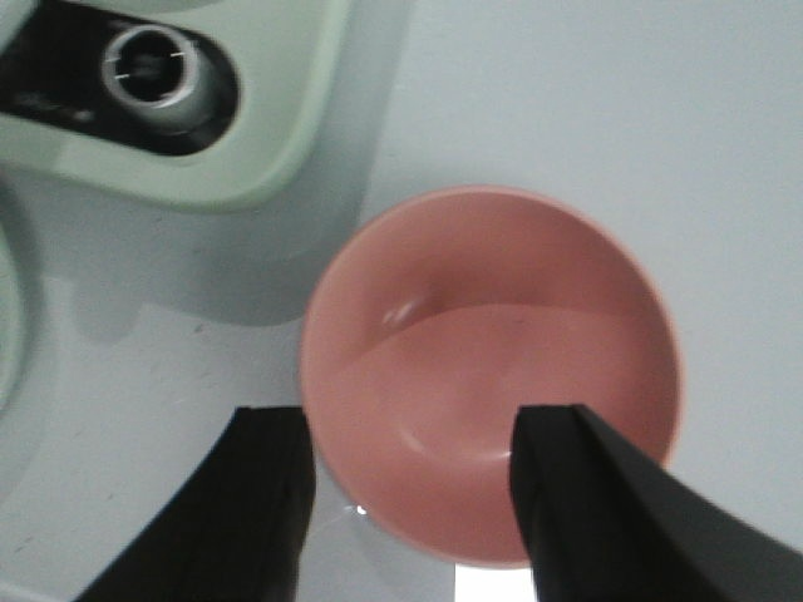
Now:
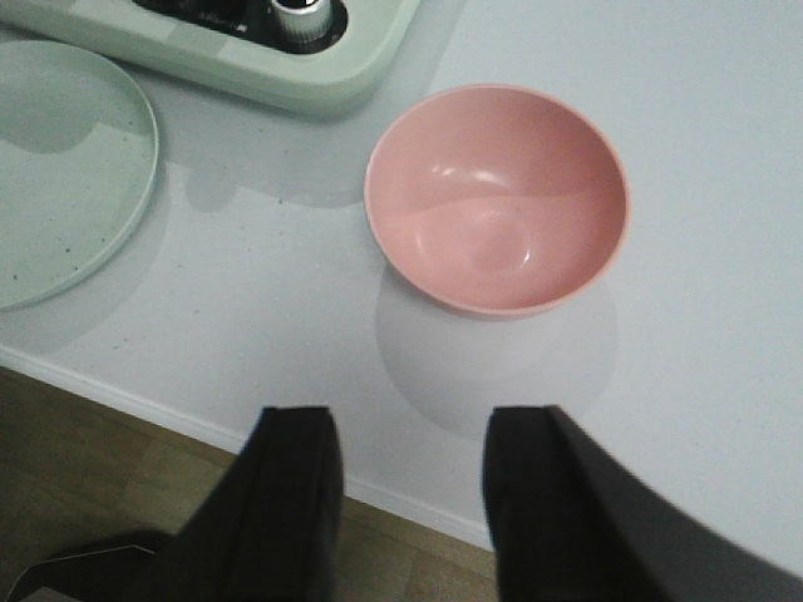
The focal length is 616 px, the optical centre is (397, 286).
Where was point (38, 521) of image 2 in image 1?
hidden
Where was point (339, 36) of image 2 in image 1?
[231, 120]
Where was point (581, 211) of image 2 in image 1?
[601, 337]
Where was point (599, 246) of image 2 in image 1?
[627, 393]
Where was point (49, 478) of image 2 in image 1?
hidden
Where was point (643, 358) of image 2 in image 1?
hidden
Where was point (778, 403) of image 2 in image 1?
out of view
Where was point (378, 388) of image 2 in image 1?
[349, 576]
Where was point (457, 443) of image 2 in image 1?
out of view
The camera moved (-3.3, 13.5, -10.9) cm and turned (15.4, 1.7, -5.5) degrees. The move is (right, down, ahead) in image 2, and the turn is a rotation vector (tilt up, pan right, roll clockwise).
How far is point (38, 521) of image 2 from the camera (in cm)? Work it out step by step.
Same point in image 1: hidden, so can't triangulate
Depth by eye ≈ 102.9 cm
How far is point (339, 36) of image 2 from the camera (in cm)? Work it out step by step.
Same point in image 1: (231, 120)
Lens distortion: small
Corrected for the turn = (231, 120) rotated by (-15.4, -1.7, 5.5) degrees = (226, 273)
Disparity in y = 273 - 36 = 237 px
Pixels from centre = 273 - 286 = -13 px
Depth = (focal length * move down - pixels from centre * move ahead) / disparity = (616 * 13.5 - (-13) * (-10.9)) / 237 = (8316 - 141.7) / 237 = 8174.3 / 237 = 34.5 cm
